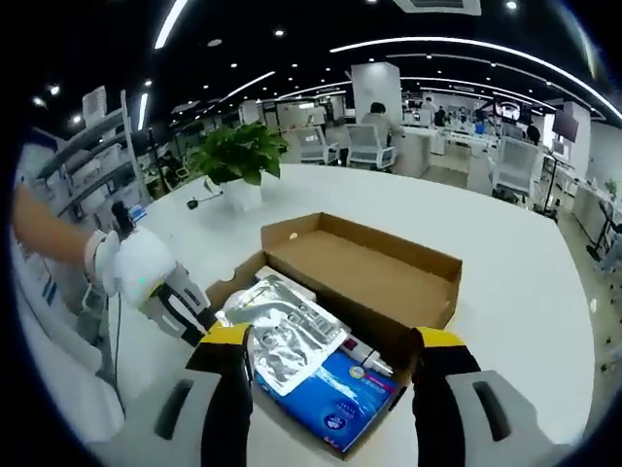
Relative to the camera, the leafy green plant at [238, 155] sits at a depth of five hundred seventy-one millimetres.
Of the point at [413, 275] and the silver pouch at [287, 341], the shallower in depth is the silver pouch at [287, 341].
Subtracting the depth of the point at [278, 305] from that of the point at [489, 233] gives one hundred seventy millimetres.
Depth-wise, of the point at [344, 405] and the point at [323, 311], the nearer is the point at [344, 405].
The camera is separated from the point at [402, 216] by five hundred fifty-six millimetres.
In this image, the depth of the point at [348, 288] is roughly two hundred fifty-six millimetres.
